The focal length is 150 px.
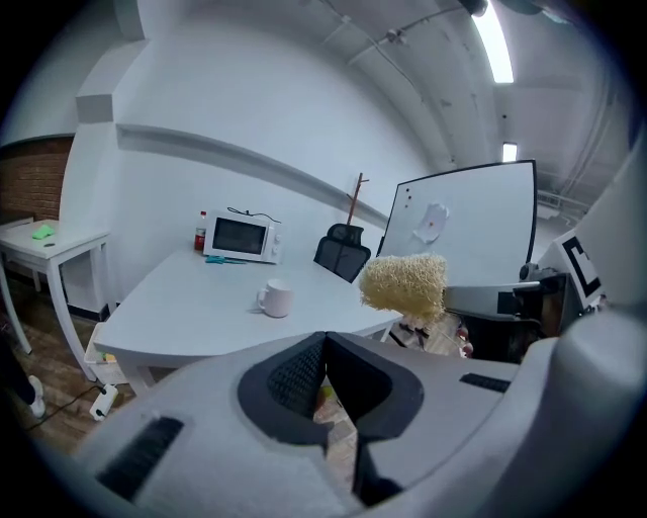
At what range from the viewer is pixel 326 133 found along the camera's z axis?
1.15 meters

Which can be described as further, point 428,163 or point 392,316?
point 428,163

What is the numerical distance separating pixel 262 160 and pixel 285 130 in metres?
0.30

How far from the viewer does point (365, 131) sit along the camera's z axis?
135.6 centimetres

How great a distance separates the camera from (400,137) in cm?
167.5

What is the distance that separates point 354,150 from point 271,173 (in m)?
0.87

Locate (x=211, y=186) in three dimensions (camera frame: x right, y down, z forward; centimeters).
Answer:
(-80.5, -51.9, 91.8)

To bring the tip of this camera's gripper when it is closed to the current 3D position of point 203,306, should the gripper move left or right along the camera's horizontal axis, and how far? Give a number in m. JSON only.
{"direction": "left", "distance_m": 0.327}

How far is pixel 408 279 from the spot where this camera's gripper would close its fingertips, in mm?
77

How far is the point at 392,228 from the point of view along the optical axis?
1311mm

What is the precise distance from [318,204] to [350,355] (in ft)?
4.80

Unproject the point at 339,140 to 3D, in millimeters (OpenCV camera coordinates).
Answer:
(163, -1111, 1233)

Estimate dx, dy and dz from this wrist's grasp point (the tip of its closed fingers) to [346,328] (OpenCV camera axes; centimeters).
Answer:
(6.6, 16.4, 33.0)

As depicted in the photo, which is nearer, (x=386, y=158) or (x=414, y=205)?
(x=414, y=205)

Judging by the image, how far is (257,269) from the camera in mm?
737

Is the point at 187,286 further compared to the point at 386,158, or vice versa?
the point at 386,158

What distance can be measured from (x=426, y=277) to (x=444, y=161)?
11.335 ft

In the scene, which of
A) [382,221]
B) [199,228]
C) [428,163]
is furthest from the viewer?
[428,163]

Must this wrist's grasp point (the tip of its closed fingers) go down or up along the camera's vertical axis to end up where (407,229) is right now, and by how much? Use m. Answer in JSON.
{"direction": "up", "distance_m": 0.283}

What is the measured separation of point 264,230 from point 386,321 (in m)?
0.73

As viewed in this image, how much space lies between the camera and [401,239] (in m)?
1.17

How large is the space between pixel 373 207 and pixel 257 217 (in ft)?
4.06

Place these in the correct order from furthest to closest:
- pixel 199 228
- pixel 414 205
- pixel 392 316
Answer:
pixel 414 205, pixel 199 228, pixel 392 316

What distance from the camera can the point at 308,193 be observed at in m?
1.35

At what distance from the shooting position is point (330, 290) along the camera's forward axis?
71.3cm

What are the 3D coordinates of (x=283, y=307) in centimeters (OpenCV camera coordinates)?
(-10.7, 13.8, 40.8)

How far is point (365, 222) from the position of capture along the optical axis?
5.824 ft
